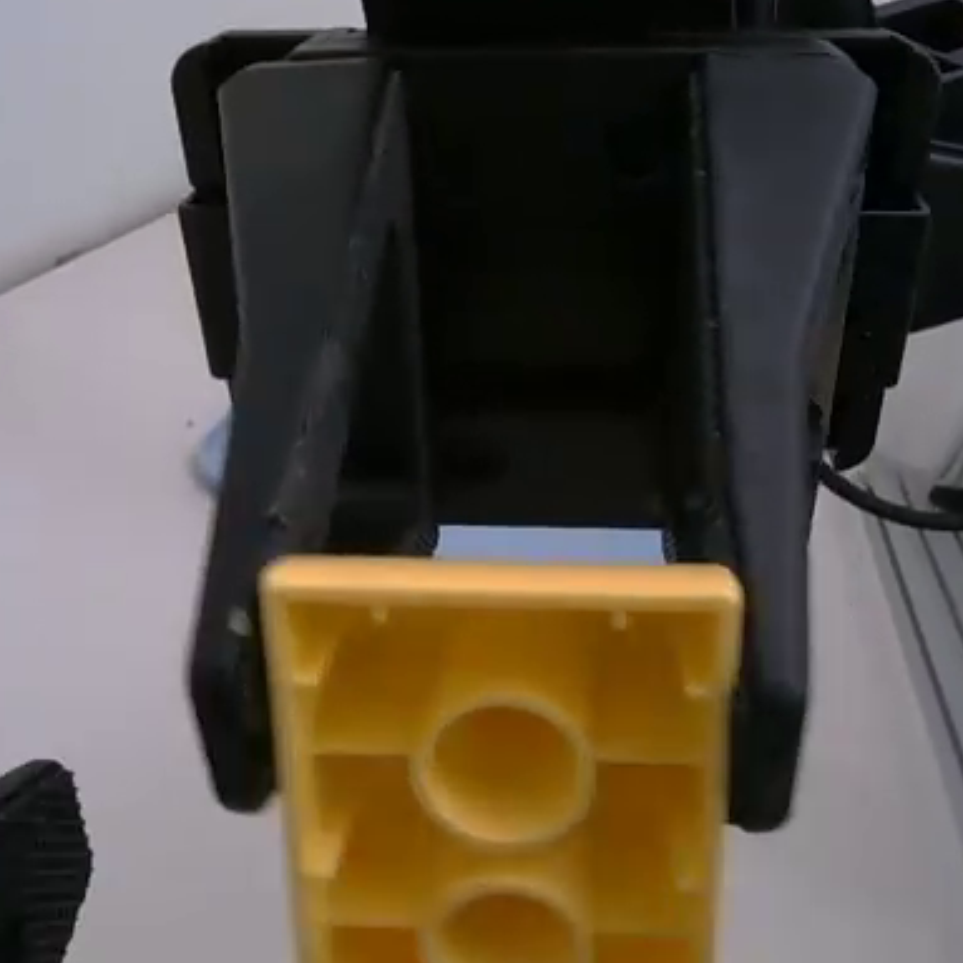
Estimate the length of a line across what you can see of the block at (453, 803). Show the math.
Actual span: about 2.9 cm
Edges: (282, 803), (725, 803)
Span in the image = 725 - 282 = 443 px
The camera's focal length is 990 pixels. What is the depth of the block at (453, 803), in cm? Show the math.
Depth = focal length * actual span / span in the image = 990 * 2.9 / 443 = 6.5 cm
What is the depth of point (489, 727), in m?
0.065
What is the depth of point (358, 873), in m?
0.066
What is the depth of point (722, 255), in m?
0.088
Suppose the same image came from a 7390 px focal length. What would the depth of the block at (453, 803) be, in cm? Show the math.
Depth = focal length * actual span / span in the image = 7390 * 2.9 / 443 = 48.4 cm
